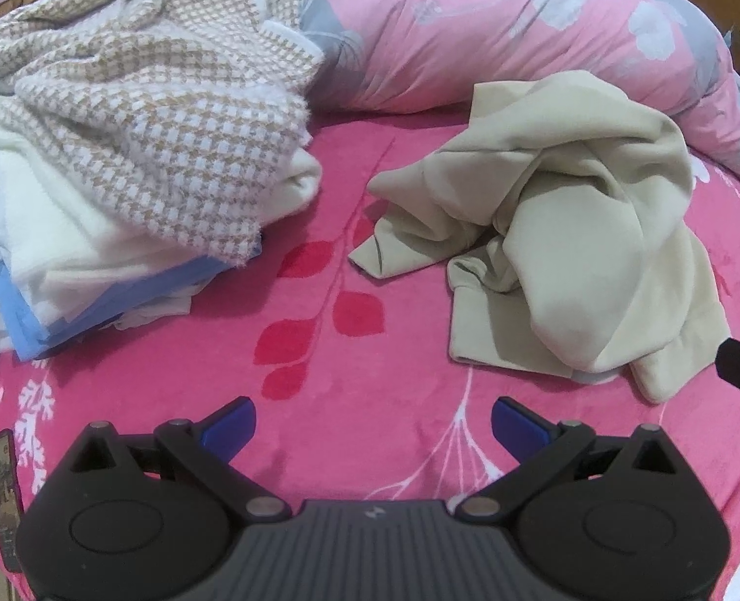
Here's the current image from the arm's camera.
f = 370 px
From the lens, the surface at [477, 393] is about 27.4 cm away.
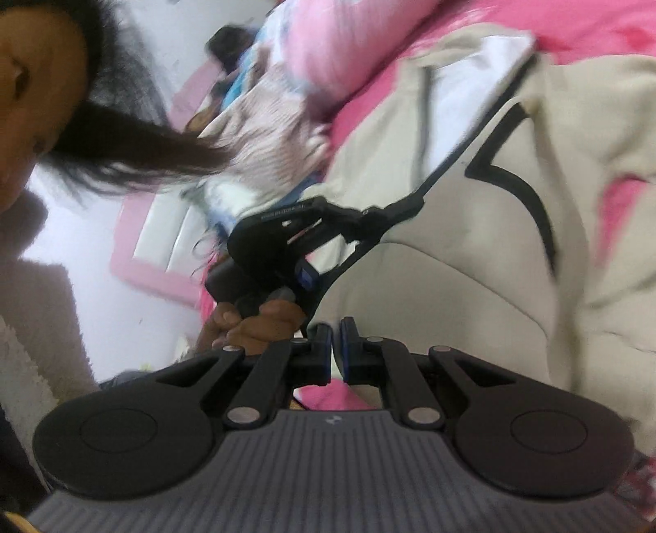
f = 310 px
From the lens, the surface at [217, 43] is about 119.5 cm away.
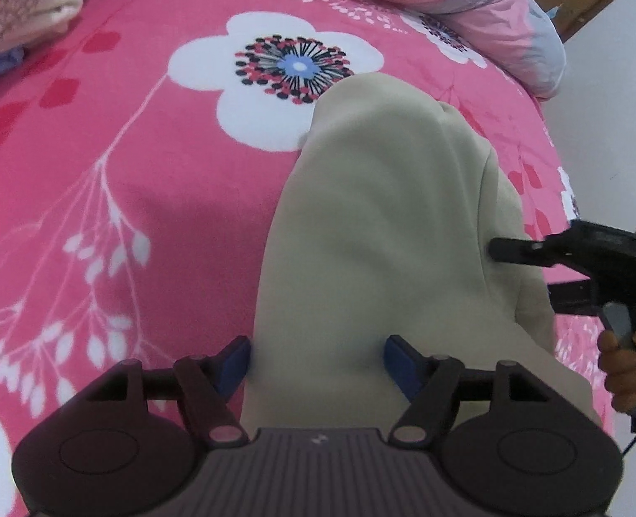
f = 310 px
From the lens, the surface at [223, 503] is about 4.1 cm away.
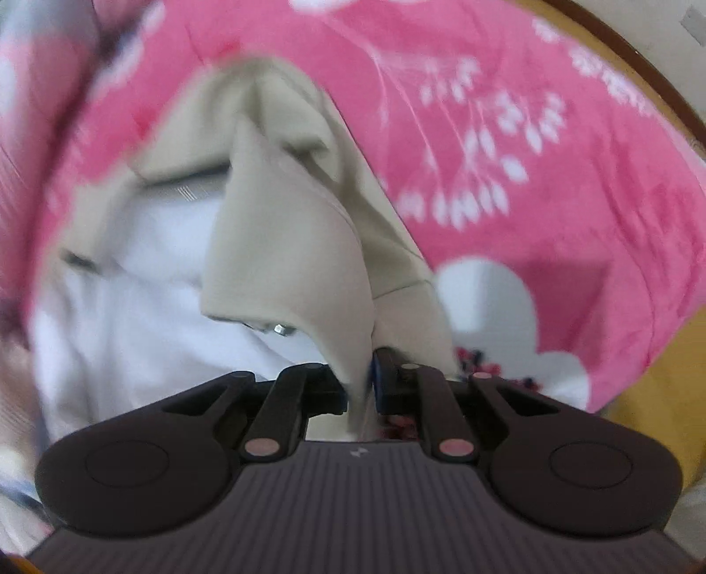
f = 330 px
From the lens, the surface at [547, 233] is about 18.1 cm away.
